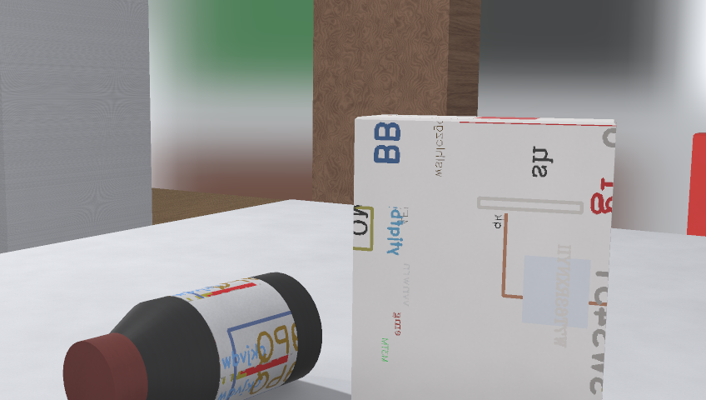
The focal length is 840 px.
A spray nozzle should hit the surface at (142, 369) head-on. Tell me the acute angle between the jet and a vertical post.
Roughly 70°

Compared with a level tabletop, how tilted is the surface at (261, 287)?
Roughly 20°

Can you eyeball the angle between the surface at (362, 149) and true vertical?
Roughly 0°

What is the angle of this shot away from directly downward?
Roughly 83°

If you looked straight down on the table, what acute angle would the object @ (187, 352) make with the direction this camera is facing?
Roughly 38°

